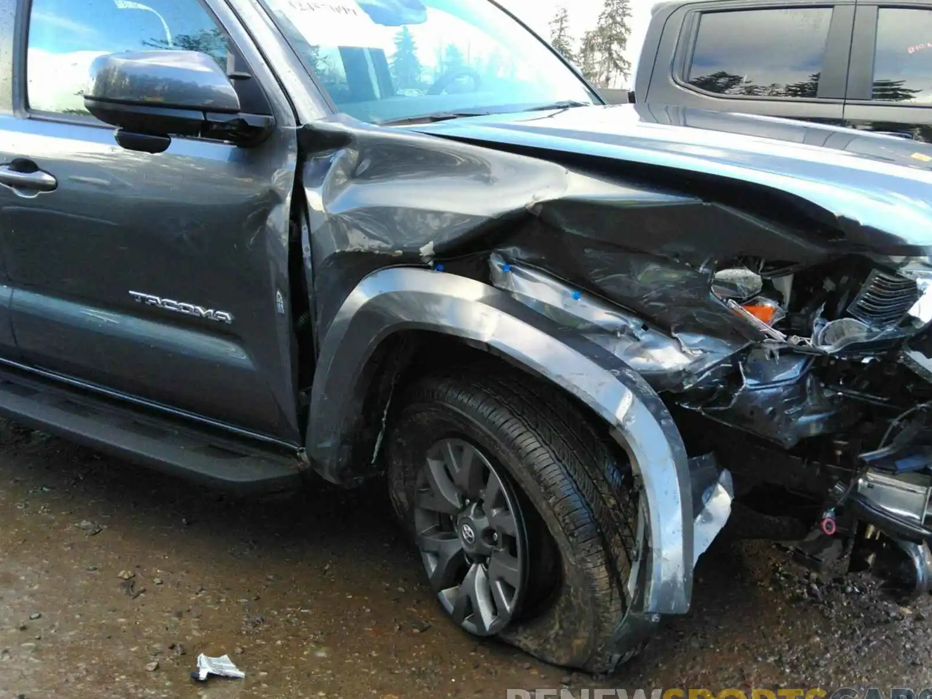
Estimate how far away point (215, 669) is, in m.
2.199
